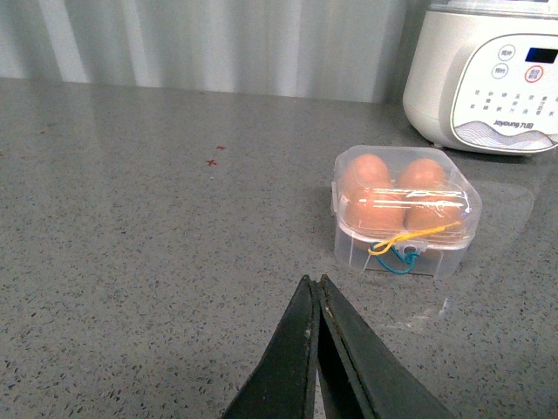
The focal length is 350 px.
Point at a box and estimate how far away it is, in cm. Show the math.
Location: (405, 207)
Endpoints: (332, 203), (480, 217)
Span in pixels = sqrt((480 - 332)**2 + (217 - 203)**2) = 149 px
Actual span ~ 10.1 cm
Distance = focal length * actual span / span in pixels = 350 * 10.1 / 149 = 23.7 cm
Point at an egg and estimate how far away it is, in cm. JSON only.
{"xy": [423, 174], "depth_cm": 28.2}
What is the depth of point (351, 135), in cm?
52.1
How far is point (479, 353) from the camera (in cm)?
20.6
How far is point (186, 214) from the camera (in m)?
0.315
